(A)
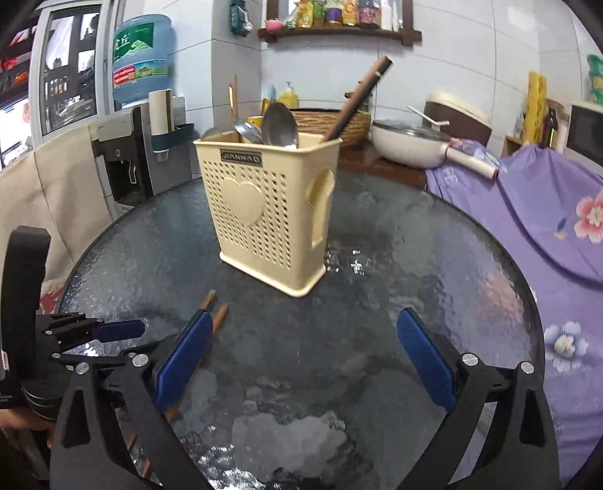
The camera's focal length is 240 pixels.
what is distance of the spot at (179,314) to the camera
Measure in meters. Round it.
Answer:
around 0.23 m
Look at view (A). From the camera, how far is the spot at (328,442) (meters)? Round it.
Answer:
around 0.13 m
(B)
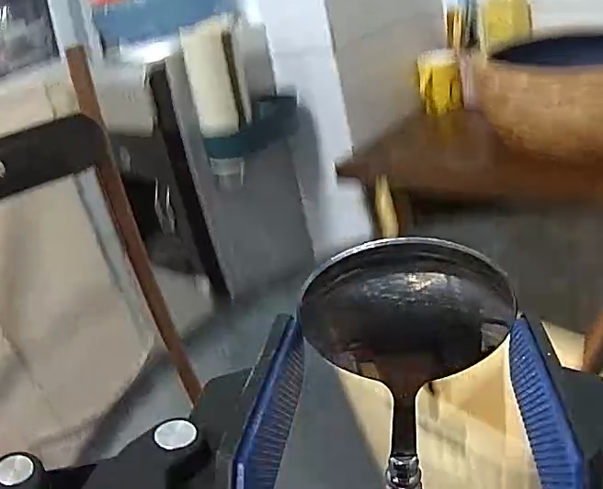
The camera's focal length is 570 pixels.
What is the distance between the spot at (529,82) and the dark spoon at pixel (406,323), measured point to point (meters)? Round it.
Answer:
around 0.70 m
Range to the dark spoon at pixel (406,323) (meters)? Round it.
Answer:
around 0.12 m
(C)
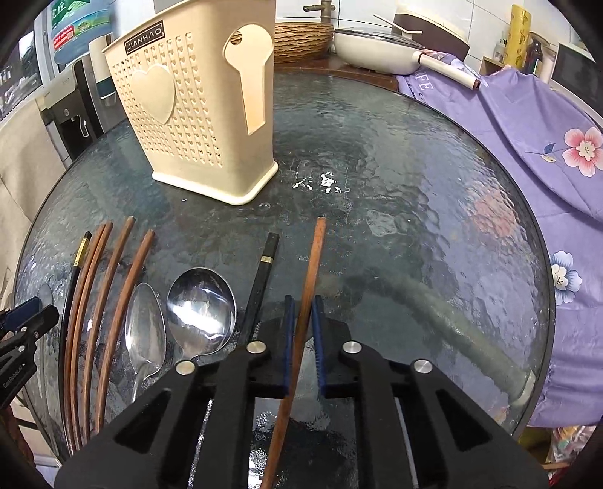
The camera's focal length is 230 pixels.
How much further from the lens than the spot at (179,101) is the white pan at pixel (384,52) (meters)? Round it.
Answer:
around 0.31 m
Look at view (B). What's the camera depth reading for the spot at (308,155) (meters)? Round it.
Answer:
around 1.12 m
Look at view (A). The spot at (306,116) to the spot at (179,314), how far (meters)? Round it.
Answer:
around 0.67 m
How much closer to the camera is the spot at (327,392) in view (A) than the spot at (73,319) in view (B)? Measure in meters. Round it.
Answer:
1.02 m
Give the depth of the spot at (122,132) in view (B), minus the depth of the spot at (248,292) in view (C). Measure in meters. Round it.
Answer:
0.84 m
